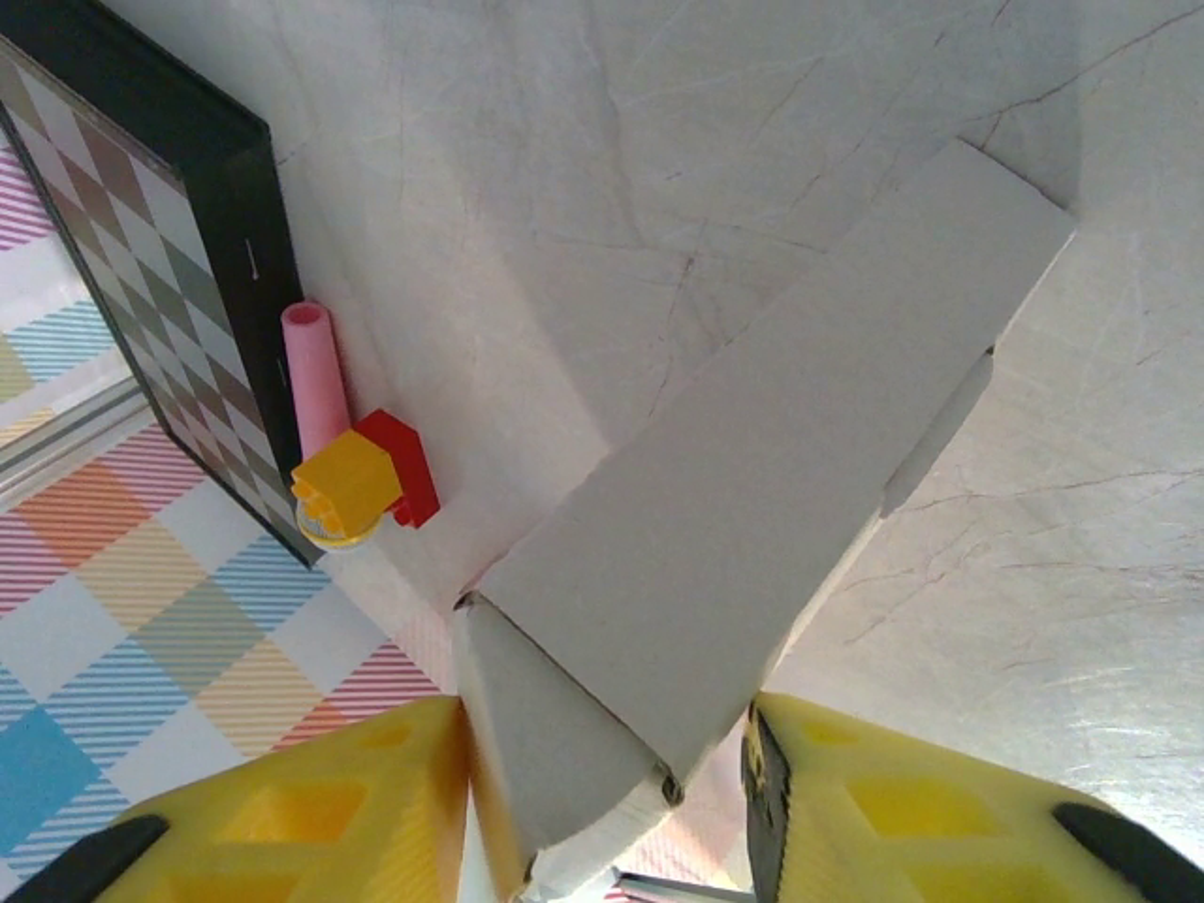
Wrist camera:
Q1. How wide do my fingers need to spread to hold the box at <616, 644>?
(A) 3.1 cm
(B) 6.5 cm
(C) 29.2 cm
(D) 13.8 cm
A1. A

Q2. Can you measure the box at <616, 644> to the pink tube at <320, 399>?
(A) 101.6 cm
(B) 33.8 cm
(C) 58.6 cm
(D) 19.5 cm
A2. B

